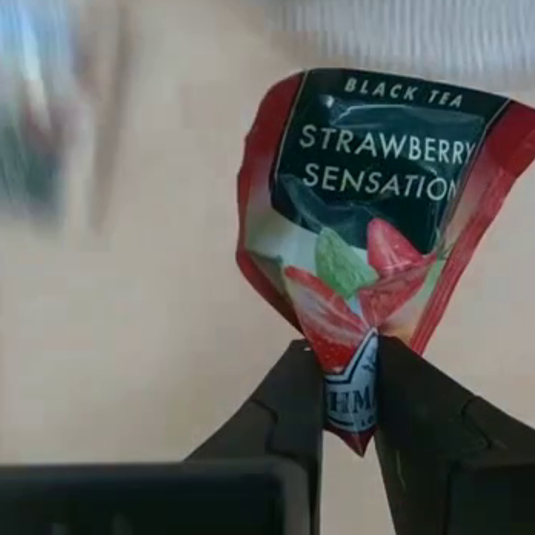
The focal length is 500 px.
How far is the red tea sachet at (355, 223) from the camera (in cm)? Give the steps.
Actual span ≈ 4.8 cm
Endpoints: (245, 156), (455, 284)
Span in pixels = √((455 - 245)² + (284 - 156)²) = 246 px
Depth = focal length × actual span / span in pixels = 500 × 4.8 / 246 = 9.8 cm
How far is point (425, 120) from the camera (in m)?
0.090
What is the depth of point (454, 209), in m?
0.094
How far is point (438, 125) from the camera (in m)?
0.091
